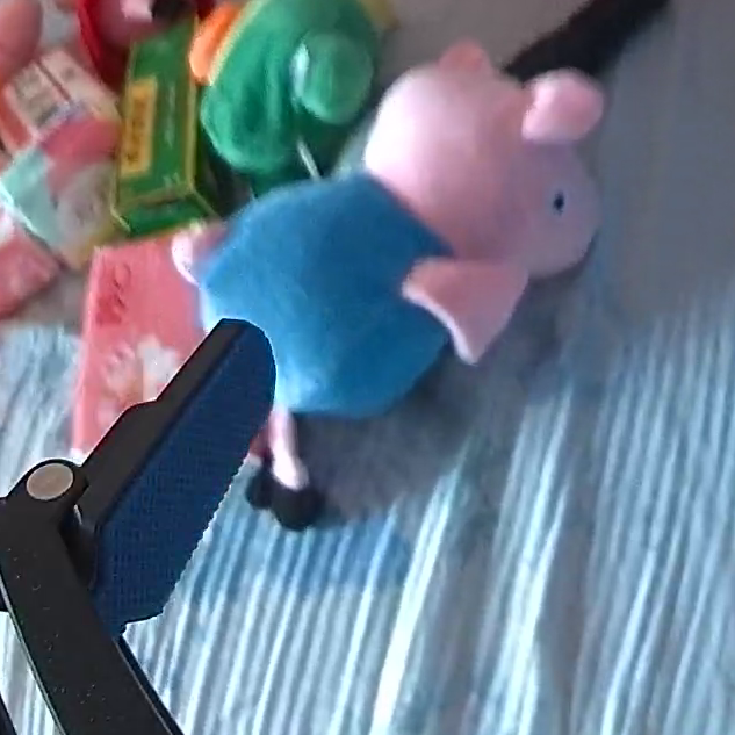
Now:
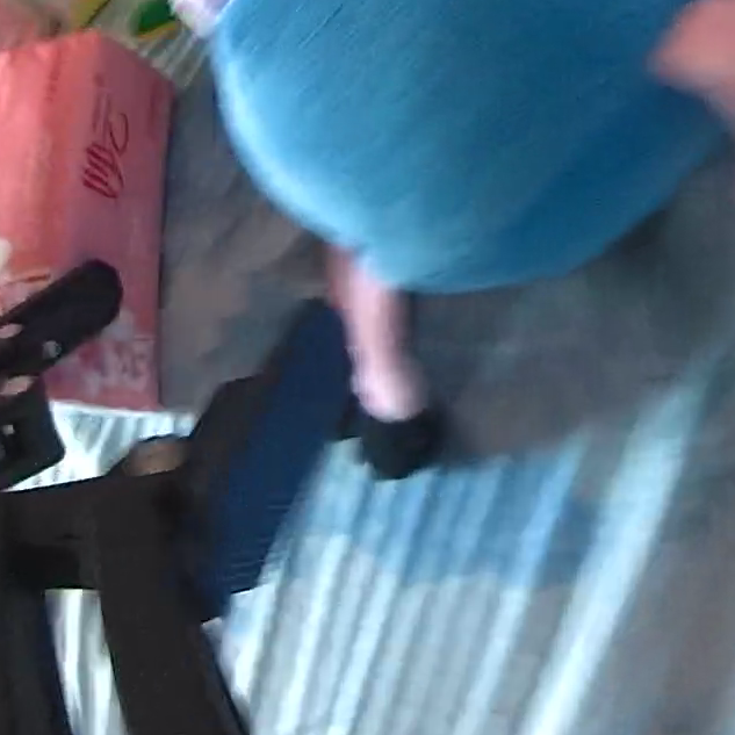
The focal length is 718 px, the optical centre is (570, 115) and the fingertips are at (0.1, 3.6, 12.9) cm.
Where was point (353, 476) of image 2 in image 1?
[271, 533]
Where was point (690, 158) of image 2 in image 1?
[439, 344]
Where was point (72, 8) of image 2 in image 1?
[74, 255]
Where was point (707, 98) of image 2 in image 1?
[432, 313]
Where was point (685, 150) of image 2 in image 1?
[435, 340]
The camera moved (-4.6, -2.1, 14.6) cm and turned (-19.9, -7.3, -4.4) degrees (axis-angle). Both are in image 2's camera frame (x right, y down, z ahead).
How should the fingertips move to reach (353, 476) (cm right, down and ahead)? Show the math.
Match in image 1: (271, 533)
Lens distortion: too large to triangulate
Depth by eye ~ 16.3 cm
Right of the camera ~ -5.6 cm
Down from the camera ~ 9.4 cm
Offset = (right, down, depth) - fingertips = (-5.6, 9.4, 16.3) - (0.1, 3.6, 12.9) = (-5.7, 5.8, 3.4) cm
Between the fingers? no
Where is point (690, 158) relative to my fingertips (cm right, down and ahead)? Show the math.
Match in image 1: (439, 344)
Lens distortion: too large to triangulate
Depth by eye ~ 13.3 cm
Right of the camera = (x - centre x) * depth / focal length = (690 - 570) * 13.3 / 718 = 2.2 cm
Down from the camera = (y - centre y) * depth / focal length = (158 - 115) * 13.3 / 718 = 0.8 cm
Offset = (right, down, depth) - fingertips = (2.2, 0.8, 13.3) - (0.1, 3.6, 12.9) = (2.1, -2.8, 0.4) cm
Between the fingers? no
